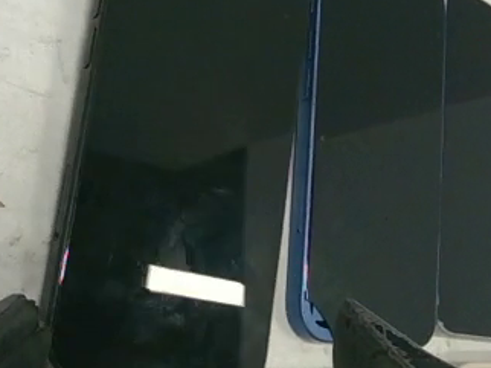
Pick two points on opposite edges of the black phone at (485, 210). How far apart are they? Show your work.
Actual size ≈ 14.5 cm
Edge pixels: (484, 336), (488, 5)
Size in pixels = √((488 − 484)² + (336 − 5)²) = 331 px
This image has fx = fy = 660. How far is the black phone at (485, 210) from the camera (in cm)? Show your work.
Depth = focal length × actual size / size in pixels = 660 × 14.5 / 331 = 28.9 cm
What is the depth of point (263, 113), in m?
0.205
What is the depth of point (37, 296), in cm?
16.4
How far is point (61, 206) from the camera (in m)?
0.169
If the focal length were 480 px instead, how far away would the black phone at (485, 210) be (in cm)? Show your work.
Depth = focal length × actual size / size in pixels = 480 × 14.5 / 331 = 21.0 cm
